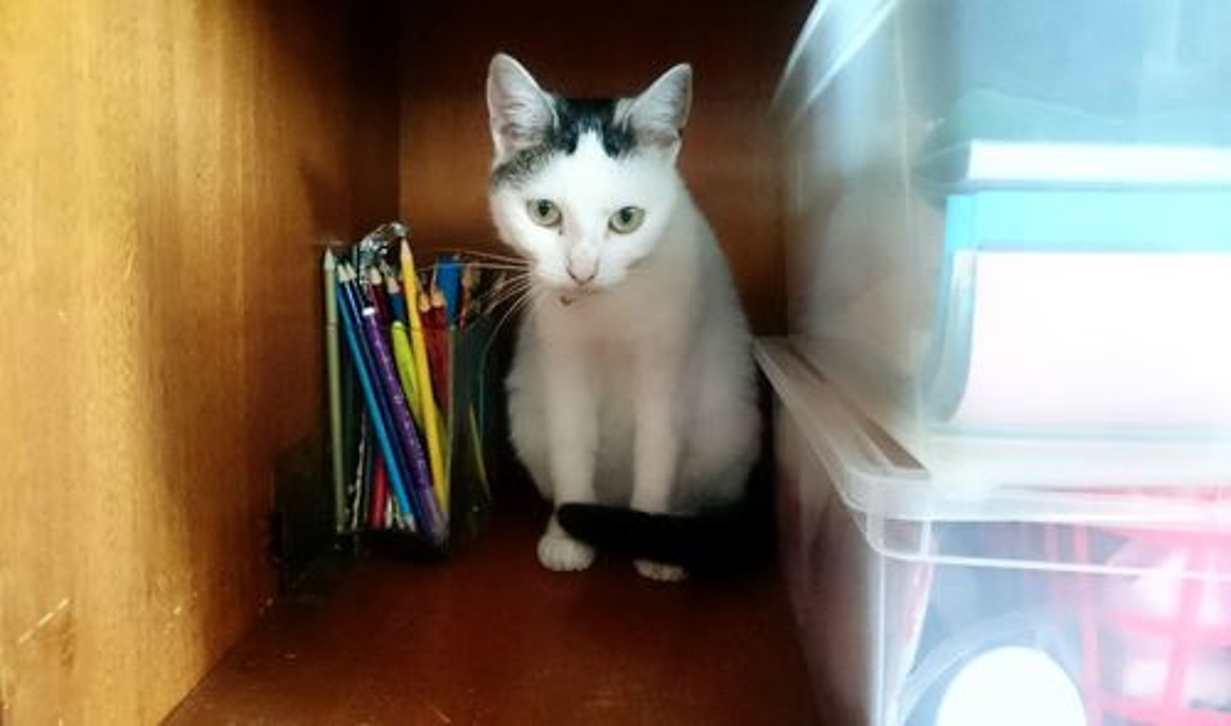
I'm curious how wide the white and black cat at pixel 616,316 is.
134 mm
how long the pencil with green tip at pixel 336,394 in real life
169 mm
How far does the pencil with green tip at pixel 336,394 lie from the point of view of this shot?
911 mm
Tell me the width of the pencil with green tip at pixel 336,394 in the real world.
6 mm
